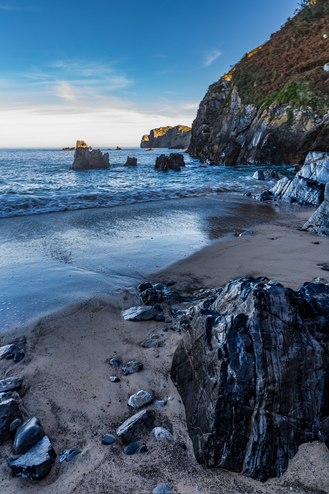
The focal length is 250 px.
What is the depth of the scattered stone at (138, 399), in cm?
222.3
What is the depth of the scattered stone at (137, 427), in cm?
197.0
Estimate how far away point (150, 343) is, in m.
2.932
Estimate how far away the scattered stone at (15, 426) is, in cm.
199.6
